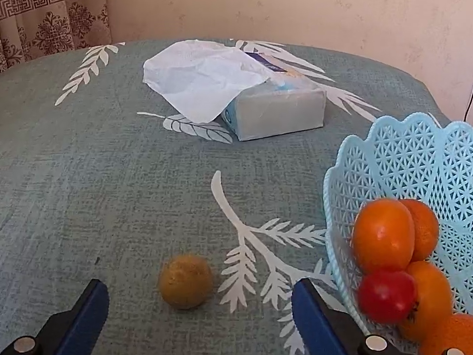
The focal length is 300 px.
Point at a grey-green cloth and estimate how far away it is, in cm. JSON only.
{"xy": [104, 158], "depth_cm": 24.4}
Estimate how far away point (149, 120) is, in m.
0.286
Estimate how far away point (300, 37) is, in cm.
88.1
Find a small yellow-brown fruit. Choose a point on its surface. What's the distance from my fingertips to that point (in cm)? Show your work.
Where the fingertips would meet: pixel (199, 289), depth ≈ 12.9 cm
Small yellow-brown fruit: pixel (187, 281), depth ≈ 14.4 cm
Ahead = object depth - fingertip depth = 14.4 - 12.9 = 1.5 cm
Right of the fingertips ≈ -0.6 cm
Down from the fingertips ≈ 0.0 cm
Straight-line distance = sqrt(ahead^2 + right^2 + down^2) = sqrt(1.5^2 + (-0.6)^2 + 0.0^2) = 1.6 cm
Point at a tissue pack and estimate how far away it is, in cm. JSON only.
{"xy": [274, 110], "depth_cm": 23.9}
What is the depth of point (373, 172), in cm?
17.4
